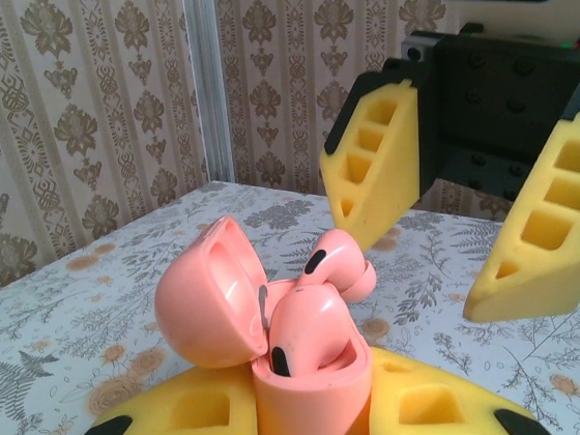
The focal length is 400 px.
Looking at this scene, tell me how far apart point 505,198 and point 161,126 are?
2.170ft

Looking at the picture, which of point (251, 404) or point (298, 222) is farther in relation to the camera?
point (298, 222)

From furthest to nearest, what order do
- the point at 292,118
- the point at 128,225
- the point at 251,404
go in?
the point at 292,118, the point at 128,225, the point at 251,404

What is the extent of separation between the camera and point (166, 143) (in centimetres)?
74.4

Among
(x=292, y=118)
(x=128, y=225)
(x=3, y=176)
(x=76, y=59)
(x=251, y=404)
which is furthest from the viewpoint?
(x=292, y=118)

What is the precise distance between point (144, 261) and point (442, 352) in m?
0.390

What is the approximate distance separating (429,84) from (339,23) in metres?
0.570

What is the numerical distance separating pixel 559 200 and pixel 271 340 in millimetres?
94

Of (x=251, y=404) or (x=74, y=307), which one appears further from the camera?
(x=74, y=307)

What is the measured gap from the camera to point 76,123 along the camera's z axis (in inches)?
23.02

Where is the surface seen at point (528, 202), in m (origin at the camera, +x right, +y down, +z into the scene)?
(0.068, -0.004, 0.111)

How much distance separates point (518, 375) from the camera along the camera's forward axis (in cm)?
33.2

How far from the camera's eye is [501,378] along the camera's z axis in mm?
330

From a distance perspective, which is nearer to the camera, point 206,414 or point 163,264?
point 206,414

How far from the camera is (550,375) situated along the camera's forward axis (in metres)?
0.330

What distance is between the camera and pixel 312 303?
74mm

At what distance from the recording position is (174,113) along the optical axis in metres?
0.753

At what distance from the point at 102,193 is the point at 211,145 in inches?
10.38

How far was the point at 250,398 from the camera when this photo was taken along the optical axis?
0.068 metres

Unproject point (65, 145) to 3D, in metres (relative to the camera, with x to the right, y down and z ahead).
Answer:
(-0.315, -0.101, 0.576)

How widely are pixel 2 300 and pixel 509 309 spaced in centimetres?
55.2

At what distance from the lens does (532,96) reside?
5.42 inches

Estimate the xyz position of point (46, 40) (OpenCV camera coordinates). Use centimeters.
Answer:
(-31.7, -23.0, 53.3)
